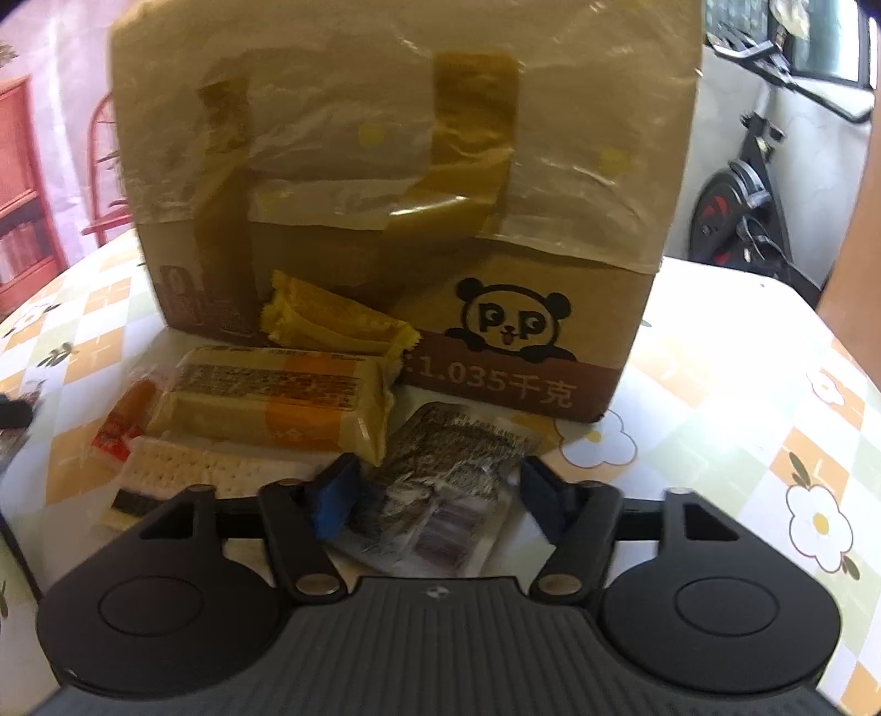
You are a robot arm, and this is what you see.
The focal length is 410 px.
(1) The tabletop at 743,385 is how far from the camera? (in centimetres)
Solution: 21.8
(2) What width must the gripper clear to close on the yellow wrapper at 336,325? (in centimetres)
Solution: 2.6
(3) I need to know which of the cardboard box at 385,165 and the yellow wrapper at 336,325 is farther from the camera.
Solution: yellow wrapper
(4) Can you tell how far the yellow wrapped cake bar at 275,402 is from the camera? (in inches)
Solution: 6.6
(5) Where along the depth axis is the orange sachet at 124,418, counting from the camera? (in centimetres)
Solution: 17.5
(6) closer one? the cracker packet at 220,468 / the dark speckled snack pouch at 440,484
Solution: cracker packet
